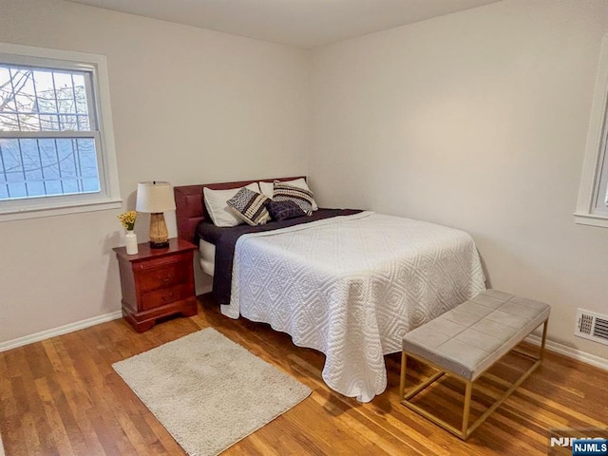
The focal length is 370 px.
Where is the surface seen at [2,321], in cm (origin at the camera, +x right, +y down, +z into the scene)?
(-209, 65, 256)

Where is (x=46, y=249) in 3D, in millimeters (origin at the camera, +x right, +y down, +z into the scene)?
(-1857, 154, 2670)

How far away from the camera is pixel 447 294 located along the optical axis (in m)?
2.53

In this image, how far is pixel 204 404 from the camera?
203cm

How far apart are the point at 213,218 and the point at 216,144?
2.45 feet

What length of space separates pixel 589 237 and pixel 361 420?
5.97 feet

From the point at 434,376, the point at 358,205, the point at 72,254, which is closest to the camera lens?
the point at 434,376

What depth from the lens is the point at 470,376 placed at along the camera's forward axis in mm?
1689

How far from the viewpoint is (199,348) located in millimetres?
2590

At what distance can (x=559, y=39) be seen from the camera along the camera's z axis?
7.58 feet

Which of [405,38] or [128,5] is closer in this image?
[128,5]

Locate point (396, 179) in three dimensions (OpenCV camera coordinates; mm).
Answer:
(843, -445, 3375)

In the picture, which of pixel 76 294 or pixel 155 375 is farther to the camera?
pixel 76 294

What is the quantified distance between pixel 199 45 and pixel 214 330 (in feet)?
7.87

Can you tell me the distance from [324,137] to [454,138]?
1.48 meters

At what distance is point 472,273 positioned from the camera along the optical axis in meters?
2.71

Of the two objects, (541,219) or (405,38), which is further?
(405,38)

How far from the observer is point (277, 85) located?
151 inches

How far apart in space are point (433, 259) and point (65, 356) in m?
2.55

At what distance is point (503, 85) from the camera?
2.59 m

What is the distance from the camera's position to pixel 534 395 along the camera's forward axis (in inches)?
82.7

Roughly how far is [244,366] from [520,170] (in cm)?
229

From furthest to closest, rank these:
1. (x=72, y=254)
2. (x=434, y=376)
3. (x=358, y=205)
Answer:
(x=358, y=205) > (x=72, y=254) > (x=434, y=376)
